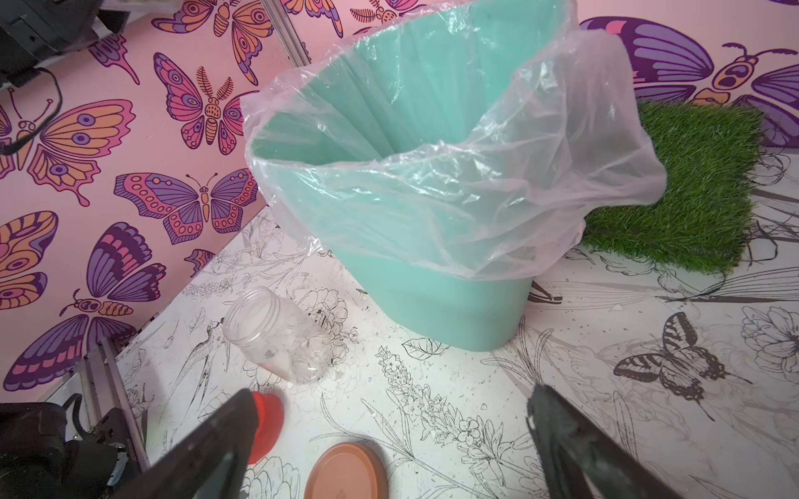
Prompt: so is the jar within 530 mm of the fingertips in a straight line or what?
Response: yes

Prompt: which direction should the gripper slide sideways so it gets farther from the brown lid?
Response: right

Prompt: Compared to the brown lid, which way vertically is the jar in the image, down or up?
Response: up

